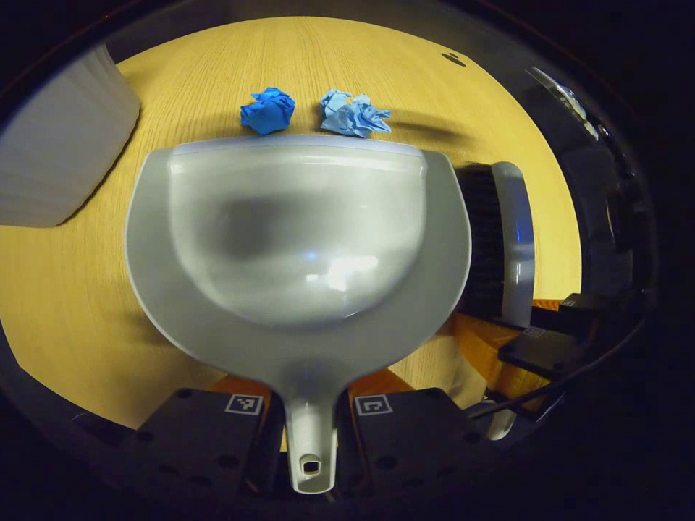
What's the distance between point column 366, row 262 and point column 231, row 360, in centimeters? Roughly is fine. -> 11 cm
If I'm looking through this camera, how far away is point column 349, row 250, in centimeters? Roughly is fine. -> 16 cm
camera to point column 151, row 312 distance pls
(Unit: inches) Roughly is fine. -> 4 in
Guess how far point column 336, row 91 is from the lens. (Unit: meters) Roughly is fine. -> 0.14 m
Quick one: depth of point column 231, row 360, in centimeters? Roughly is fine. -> 10 cm
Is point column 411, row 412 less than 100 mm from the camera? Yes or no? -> yes
